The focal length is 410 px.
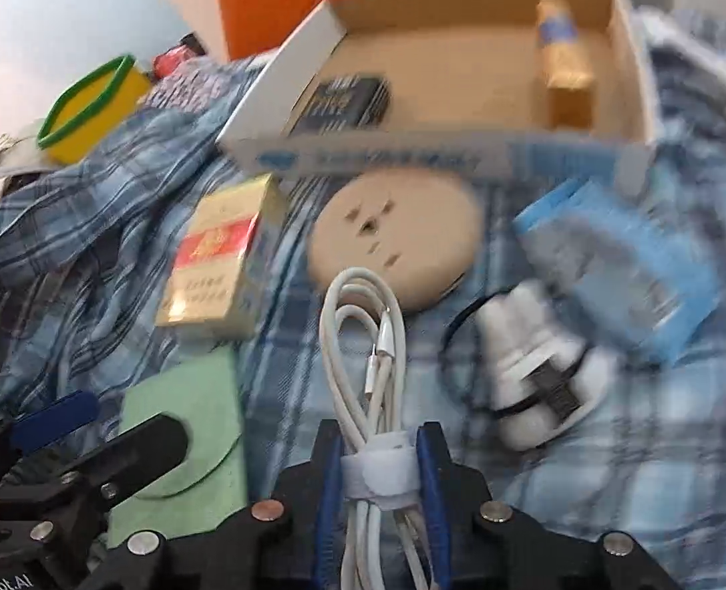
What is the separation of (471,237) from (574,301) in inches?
2.01

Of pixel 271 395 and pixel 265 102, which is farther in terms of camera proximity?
pixel 265 102

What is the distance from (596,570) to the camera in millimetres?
55

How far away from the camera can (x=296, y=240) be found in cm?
22.0

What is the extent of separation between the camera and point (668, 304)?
11.0 centimetres

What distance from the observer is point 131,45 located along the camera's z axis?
2.345 metres

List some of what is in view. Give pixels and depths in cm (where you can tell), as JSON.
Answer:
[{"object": "tan round disc", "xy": [393, 239], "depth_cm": 18.0}, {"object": "white cable", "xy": [376, 389]}]

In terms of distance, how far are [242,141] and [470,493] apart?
8.76 inches

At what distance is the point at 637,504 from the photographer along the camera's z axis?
0.105 metres

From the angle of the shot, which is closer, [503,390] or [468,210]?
[503,390]

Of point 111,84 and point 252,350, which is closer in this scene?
point 252,350

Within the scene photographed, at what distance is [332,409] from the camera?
0.167m

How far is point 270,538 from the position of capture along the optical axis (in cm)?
6.8

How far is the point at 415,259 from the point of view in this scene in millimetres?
170

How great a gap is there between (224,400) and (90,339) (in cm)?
12.6

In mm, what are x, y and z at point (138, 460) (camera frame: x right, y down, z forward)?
(-71, 50, 107)

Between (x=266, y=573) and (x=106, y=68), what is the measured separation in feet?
1.716

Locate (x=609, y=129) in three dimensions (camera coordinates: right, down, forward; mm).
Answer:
(134, -94, 183)
